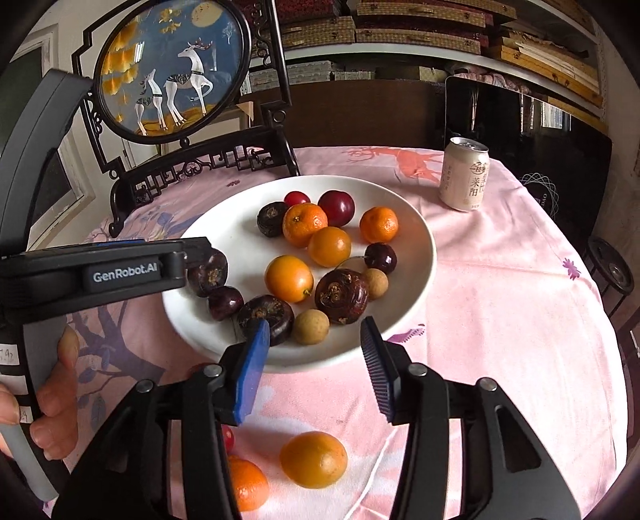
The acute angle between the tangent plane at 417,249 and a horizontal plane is 43 degrees.
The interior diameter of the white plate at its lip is 9.5 inches.
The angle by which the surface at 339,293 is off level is 33 degrees.
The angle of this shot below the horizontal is 43 degrees.
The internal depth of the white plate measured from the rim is 1.2 inches.
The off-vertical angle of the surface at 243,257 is 89 degrees.
